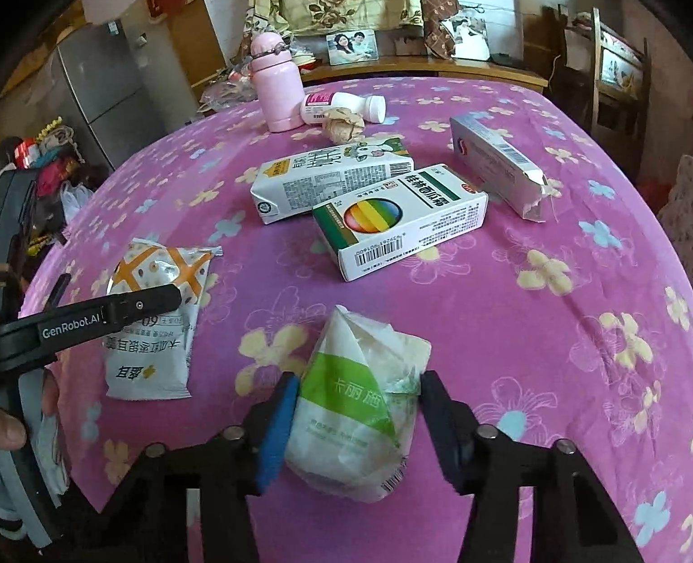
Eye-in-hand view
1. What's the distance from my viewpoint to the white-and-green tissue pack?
3.8 inches
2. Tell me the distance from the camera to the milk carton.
7.5 inches
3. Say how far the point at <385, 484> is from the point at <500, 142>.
8.9 inches
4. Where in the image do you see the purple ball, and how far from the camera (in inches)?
not found
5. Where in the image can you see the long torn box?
<495, 160>
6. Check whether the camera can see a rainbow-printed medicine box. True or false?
true
